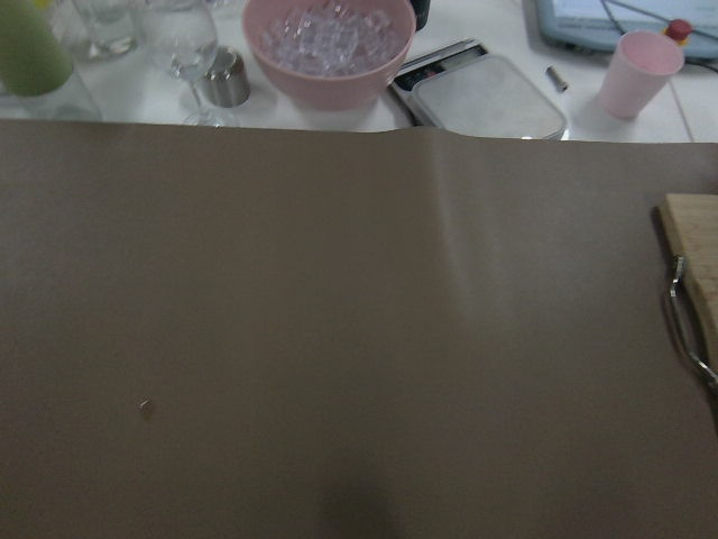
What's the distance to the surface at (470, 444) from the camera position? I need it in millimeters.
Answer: approximately 380 mm
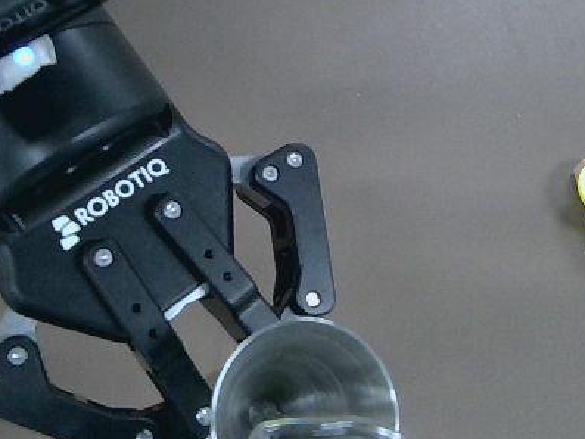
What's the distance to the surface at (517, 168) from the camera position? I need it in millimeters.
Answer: approximately 492 mm
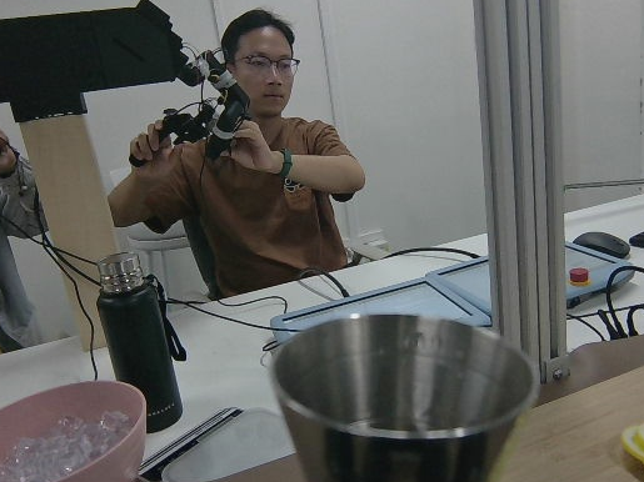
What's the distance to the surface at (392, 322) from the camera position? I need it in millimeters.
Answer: approximately 301 mm
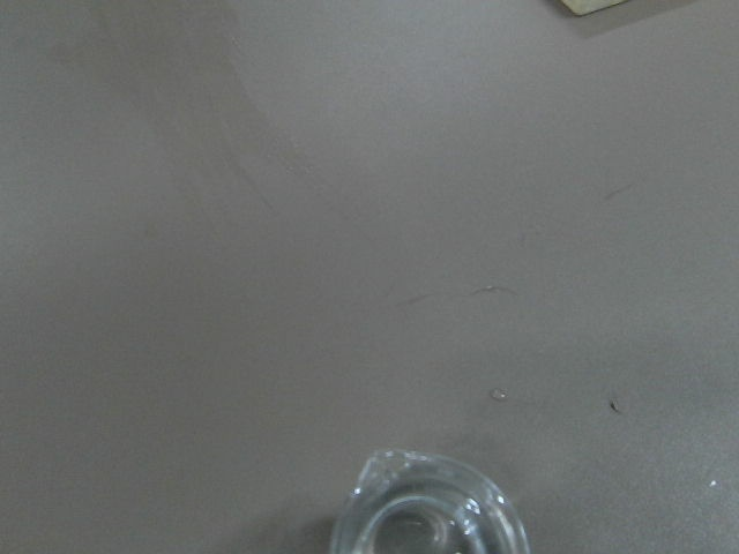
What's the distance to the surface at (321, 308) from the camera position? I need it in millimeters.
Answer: approximately 236 mm
